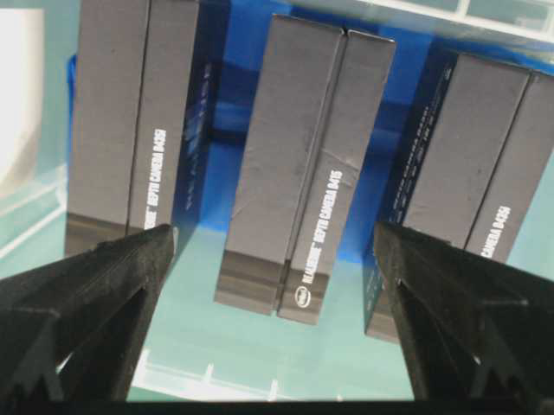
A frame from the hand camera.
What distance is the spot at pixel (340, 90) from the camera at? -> 9.6 in from the camera.
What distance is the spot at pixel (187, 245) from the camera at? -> 14.3 in from the camera.
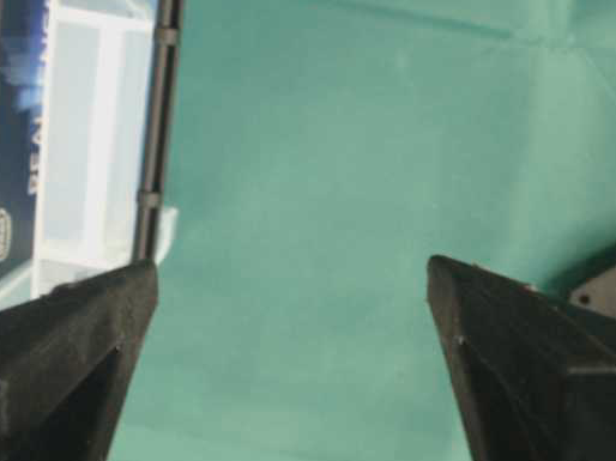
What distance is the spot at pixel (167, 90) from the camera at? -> 11.0 in from the camera.
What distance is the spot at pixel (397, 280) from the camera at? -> 15.7 in from the camera.
